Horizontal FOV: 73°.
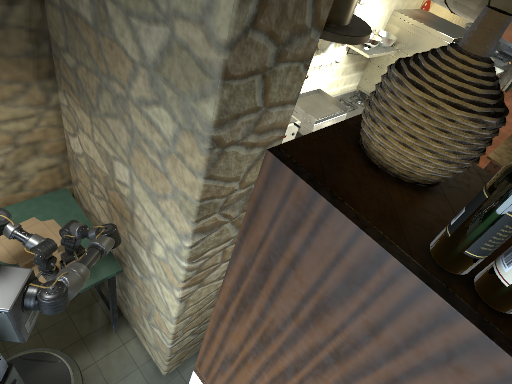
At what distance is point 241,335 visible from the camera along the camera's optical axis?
42.66 inches

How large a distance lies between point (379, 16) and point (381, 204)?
3.768 meters

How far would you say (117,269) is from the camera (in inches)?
79.01

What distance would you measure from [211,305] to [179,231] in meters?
0.847

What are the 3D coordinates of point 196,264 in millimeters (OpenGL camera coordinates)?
(-264, -322, -1537)

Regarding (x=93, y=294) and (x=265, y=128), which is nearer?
(x=265, y=128)

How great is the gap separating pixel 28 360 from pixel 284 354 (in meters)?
1.866

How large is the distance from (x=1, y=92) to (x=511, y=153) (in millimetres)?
4253

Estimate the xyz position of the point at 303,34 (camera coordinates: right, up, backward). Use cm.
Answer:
(13.9, 46.0, -101.2)

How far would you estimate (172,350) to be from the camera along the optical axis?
2103 mm

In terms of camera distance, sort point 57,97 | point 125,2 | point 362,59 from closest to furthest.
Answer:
point 125,2 < point 57,97 < point 362,59

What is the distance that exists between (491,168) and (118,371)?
365.4cm

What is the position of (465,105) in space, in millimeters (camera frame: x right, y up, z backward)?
(372, 154, -616)

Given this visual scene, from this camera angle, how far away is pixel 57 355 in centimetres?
208.7

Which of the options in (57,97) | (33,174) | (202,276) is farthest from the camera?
(33,174)

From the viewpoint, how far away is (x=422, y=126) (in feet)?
2.127

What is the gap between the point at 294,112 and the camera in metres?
3.298

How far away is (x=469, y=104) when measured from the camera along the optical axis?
615mm

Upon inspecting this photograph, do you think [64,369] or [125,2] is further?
[64,369]

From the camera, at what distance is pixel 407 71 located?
2.185 ft

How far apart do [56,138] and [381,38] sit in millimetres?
3182

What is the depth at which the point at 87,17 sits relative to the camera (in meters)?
1.325

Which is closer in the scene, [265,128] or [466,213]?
[466,213]
